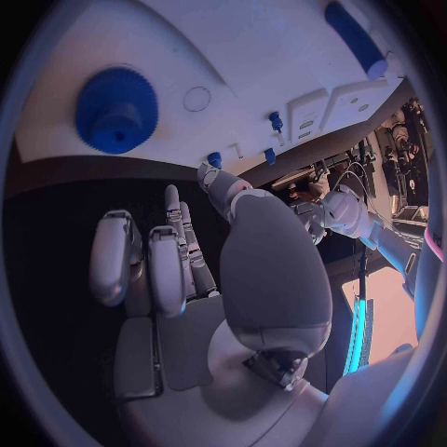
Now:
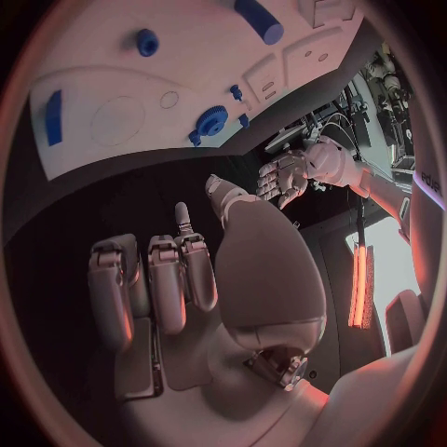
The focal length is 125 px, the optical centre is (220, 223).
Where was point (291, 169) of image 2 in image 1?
[309, 216]
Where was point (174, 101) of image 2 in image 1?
[203, 105]
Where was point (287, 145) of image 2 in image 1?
[293, 186]
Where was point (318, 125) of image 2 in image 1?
[326, 171]
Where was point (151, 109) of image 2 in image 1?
[169, 104]
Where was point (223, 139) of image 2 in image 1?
[242, 169]
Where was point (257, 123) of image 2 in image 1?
[278, 161]
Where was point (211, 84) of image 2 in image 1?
[254, 99]
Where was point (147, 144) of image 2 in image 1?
[155, 154]
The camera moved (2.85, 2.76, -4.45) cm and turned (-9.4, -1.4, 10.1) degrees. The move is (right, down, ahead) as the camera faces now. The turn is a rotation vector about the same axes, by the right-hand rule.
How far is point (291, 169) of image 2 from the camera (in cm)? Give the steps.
Match in image 1: (309, 216)
Lens distortion: too large to triangulate
Estimated depth ≈ 29.2 cm
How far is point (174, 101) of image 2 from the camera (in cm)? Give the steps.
Match in image 1: (203, 105)
Lens distortion: too large to triangulate
Estimated depth ≈ 12.4 cm
